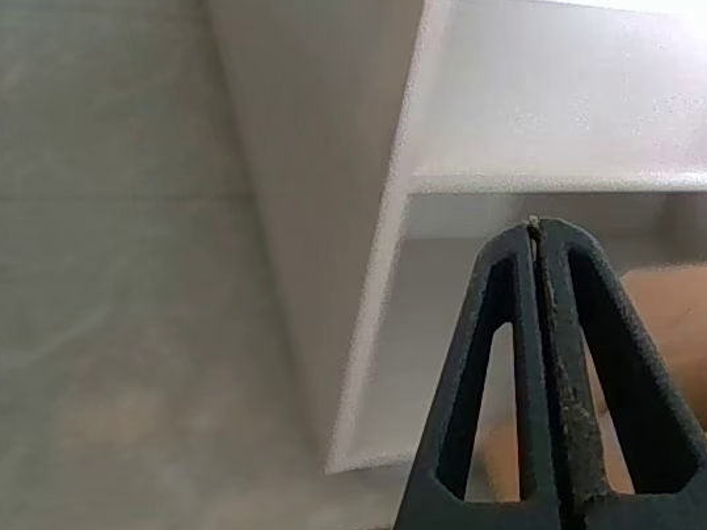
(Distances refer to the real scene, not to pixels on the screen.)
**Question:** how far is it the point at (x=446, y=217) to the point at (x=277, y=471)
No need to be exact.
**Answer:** 39 cm

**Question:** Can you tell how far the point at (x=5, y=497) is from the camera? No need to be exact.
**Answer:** 92 cm

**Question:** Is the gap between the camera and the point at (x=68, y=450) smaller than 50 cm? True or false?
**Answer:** false

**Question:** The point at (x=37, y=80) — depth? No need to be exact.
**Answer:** 155 cm

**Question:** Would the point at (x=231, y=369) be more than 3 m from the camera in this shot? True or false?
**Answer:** false

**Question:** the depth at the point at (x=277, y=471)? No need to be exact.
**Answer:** 99 cm

